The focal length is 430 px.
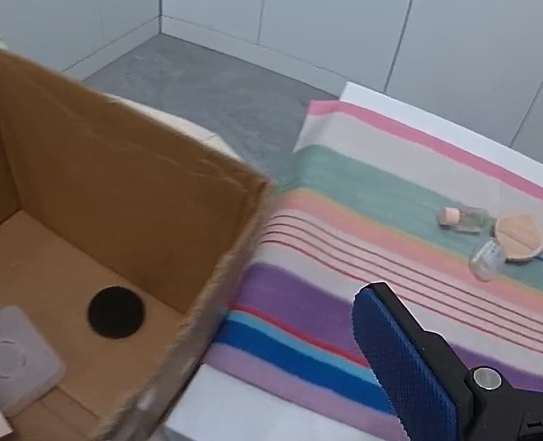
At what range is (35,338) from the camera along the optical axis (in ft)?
1.016

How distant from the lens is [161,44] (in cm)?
147.6

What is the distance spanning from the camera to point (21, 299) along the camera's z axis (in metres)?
0.357

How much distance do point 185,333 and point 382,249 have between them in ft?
1.002

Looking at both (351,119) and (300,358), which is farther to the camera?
(351,119)

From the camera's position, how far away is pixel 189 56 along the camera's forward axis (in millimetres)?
1439

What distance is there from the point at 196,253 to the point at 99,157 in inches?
4.05

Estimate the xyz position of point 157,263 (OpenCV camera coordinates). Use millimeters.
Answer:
(-96, 38, 356)

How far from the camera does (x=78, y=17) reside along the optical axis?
43.38 inches

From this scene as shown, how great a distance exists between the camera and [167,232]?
12.46 inches

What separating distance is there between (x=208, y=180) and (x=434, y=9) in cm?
111.4

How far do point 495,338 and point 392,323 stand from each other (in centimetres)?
37.1

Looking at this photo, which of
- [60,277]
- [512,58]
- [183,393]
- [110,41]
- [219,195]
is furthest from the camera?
[110,41]

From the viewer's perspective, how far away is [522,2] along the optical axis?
3.034 feet

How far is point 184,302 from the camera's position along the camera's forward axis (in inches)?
14.97

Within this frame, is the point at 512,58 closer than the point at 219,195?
No

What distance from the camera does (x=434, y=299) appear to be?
1.339 ft

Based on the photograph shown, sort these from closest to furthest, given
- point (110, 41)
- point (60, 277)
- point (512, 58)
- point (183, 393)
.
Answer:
point (183, 393) → point (60, 277) → point (512, 58) → point (110, 41)

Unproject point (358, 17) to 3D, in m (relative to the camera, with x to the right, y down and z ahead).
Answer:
(0.291, -0.598, 1.186)

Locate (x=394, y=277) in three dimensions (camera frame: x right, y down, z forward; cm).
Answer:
(12.5, 5.9, 41.8)

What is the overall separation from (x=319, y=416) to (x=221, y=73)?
1283 mm

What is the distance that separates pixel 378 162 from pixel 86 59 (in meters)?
1.111

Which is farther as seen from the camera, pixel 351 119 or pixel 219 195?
pixel 351 119
